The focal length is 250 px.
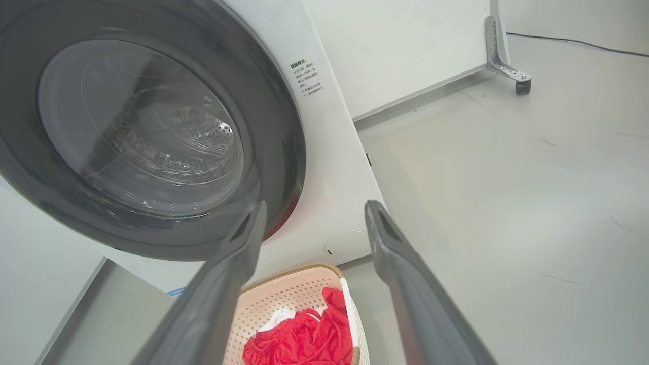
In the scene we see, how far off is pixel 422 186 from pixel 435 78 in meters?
0.493

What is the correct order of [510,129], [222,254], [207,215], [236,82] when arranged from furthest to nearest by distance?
[510,129] → [207,215] → [236,82] → [222,254]

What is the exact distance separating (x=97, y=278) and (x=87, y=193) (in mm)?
1154

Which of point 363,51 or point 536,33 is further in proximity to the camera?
point 536,33

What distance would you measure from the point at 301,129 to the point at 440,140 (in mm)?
662

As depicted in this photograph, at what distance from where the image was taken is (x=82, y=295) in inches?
43.11

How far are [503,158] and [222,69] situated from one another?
721 mm

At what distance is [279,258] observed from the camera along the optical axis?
1.895 feet

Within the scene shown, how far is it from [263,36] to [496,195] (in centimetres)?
61.2

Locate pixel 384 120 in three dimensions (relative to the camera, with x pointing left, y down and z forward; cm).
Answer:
(-26.3, -37.1, 112.1)

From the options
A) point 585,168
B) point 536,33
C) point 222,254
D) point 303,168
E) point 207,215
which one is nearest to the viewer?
point 222,254

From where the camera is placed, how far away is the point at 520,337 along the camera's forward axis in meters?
0.401

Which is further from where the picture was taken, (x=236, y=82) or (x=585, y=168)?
(x=585, y=168)

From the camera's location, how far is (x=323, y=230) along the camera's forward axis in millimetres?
532

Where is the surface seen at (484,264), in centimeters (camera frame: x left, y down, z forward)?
(-32.7, 12.6, 50.8)

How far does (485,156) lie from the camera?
0.711 meters

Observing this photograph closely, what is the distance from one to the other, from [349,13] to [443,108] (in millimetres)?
494

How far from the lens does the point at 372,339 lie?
0.491 metres

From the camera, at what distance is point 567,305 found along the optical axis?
40.2 centimetres

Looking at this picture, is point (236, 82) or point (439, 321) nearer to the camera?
point (439, 321)

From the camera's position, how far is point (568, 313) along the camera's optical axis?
394 mm

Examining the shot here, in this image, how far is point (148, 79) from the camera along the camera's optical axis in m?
0.351

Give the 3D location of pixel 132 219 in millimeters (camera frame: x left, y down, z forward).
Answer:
(370, 32, 471)
